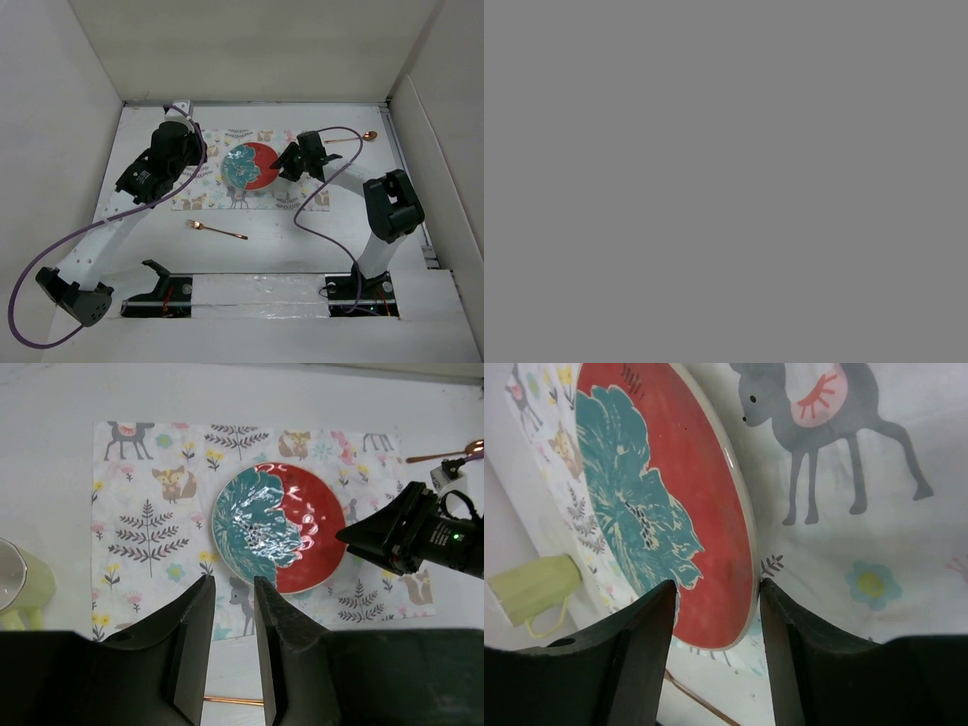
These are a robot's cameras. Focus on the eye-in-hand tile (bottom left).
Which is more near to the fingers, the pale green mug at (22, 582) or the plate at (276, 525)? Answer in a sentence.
Of the pale green mug at (22, 582) and the plate at (276, 525), the one closer to the gripper's fingertips is the pale green mug.
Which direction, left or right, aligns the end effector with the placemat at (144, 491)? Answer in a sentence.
To bring the tool in line with the placemat at (144, 491), nudge it left.
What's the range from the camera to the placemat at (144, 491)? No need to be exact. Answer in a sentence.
The distance from the camera to the placemat at (144, 491) is 45 cm.
